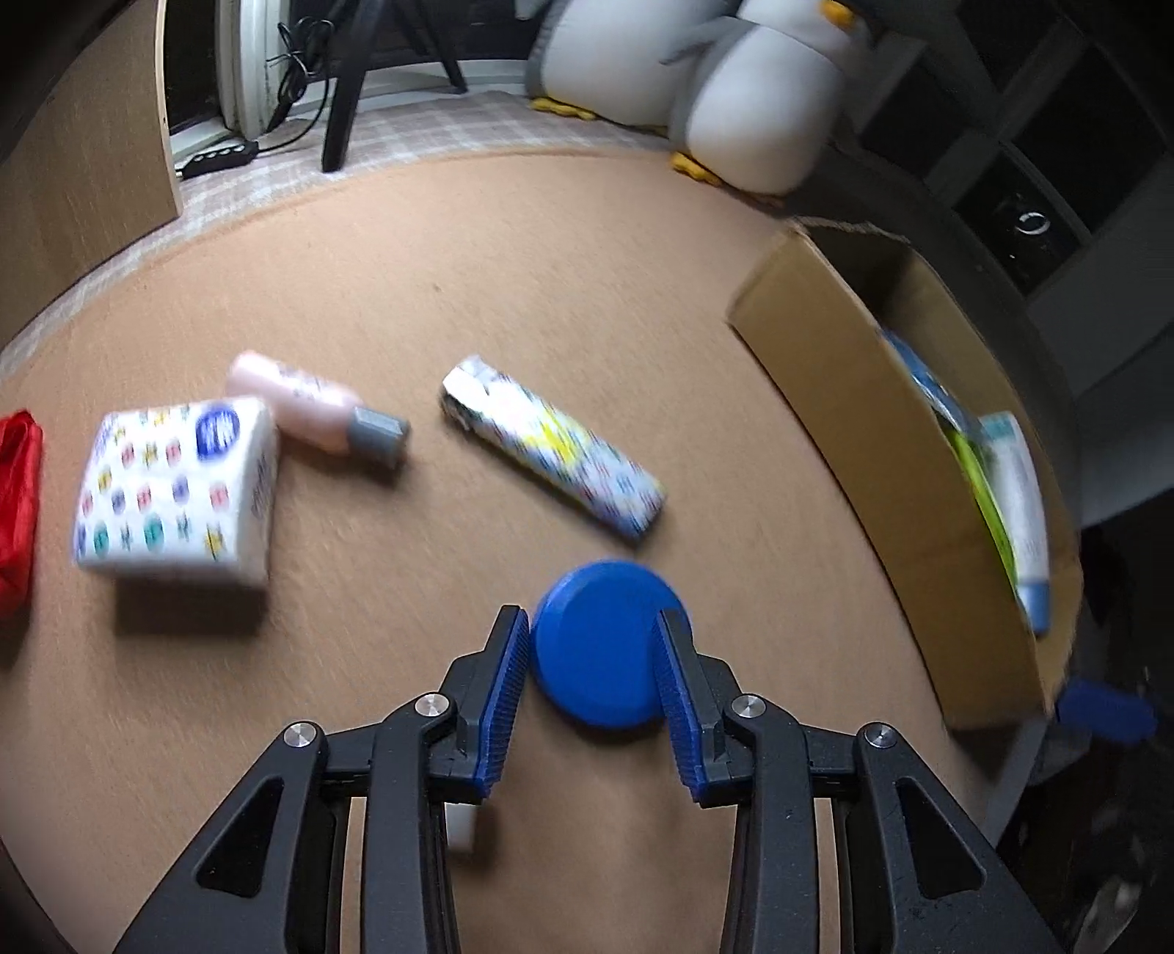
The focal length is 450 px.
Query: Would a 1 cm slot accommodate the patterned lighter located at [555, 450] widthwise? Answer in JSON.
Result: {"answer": false}
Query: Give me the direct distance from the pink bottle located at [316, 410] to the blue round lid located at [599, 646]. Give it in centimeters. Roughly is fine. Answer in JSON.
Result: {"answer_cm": 12}
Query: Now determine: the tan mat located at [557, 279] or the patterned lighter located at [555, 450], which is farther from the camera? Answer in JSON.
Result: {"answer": "tan mat"}
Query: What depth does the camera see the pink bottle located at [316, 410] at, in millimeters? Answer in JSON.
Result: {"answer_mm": 130}
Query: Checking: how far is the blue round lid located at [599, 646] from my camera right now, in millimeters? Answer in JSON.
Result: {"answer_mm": 126}
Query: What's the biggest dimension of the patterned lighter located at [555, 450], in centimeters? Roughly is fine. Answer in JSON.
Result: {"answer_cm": 9}
